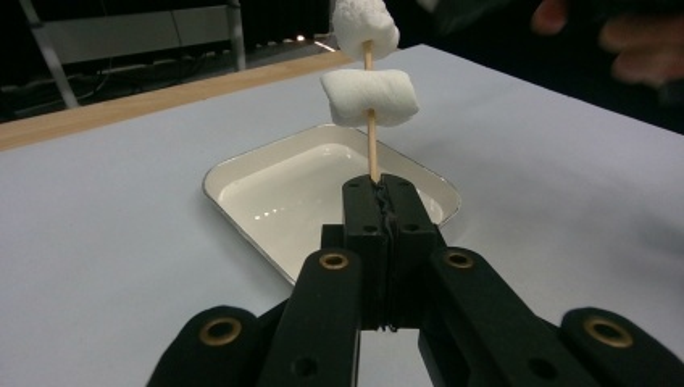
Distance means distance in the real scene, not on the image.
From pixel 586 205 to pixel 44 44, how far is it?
1686mm

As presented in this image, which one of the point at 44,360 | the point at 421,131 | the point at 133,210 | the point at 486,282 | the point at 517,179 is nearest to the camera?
the point at 486,282

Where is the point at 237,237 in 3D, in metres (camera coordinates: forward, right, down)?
(0.238, -0.071, 0.030)

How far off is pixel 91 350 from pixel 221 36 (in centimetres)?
175.6

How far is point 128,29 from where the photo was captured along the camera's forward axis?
141.4 cm

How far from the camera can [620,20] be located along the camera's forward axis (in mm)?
182

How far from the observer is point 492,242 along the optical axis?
25.3 cm

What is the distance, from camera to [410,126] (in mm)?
377

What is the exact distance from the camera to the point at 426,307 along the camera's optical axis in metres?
0.077

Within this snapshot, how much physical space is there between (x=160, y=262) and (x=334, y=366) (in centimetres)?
20.6

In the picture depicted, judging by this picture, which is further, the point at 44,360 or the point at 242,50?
the point at 242,50

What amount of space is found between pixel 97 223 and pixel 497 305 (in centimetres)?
26.5

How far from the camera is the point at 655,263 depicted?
24.9cm

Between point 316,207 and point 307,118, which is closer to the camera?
point 316,207

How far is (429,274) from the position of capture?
0.071 meters

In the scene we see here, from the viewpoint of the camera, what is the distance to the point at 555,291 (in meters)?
0.224

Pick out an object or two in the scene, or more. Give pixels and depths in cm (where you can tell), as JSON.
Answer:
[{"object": "white tray", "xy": [283, 194], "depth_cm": 27.3}, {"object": "thin wooden skewer", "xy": [371, 149]}]

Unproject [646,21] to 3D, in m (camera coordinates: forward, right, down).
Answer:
(0.174, 0.151, -0.086)
